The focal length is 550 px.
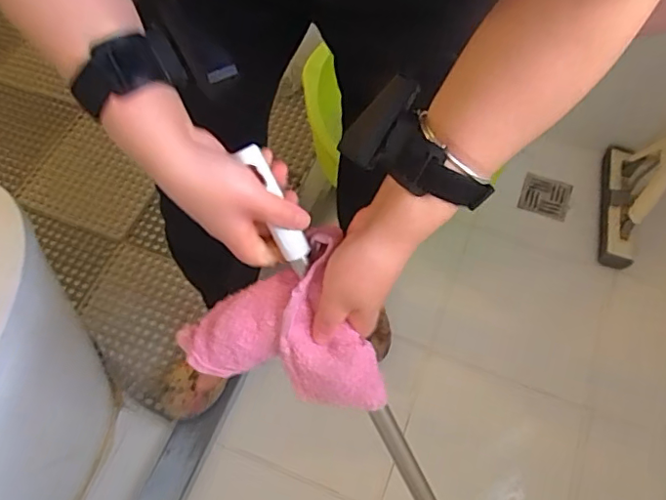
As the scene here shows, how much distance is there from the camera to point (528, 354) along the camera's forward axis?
1159mm

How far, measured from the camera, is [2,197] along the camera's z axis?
0.738 metres

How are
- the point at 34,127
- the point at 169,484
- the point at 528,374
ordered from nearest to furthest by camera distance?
the point at 169,484, the point at 528,374, the point at 34,127

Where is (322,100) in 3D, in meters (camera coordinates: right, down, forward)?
(-0.020, -0.288, 1.062)

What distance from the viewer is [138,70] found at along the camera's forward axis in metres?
0.348

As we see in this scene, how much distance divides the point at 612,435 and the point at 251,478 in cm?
67.0

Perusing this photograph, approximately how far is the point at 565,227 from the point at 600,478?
0.541 metres

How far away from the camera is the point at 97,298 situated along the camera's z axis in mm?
1147

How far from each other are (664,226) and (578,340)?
1.314ft

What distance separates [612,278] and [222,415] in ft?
2.843

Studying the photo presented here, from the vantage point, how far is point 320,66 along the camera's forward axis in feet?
3.476

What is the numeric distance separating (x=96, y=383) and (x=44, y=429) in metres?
0.183

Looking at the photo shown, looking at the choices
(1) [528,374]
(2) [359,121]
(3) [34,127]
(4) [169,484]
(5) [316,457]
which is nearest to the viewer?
(2) [359,121]

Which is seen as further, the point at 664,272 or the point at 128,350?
the point at 664,272

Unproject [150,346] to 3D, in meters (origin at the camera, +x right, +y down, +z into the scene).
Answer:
(-0.365, 0.193, 1.106)

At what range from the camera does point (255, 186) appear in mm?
404

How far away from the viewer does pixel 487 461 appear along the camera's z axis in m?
1.055

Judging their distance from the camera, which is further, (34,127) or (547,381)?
(34,127)

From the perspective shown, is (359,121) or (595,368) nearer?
(359,121)

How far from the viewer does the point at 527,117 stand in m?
0.333

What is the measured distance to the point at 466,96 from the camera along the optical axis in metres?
0.348

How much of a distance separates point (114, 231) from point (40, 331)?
520mm

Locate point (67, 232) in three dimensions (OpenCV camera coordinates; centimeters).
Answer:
(-58.9, -3.8, 122.6)
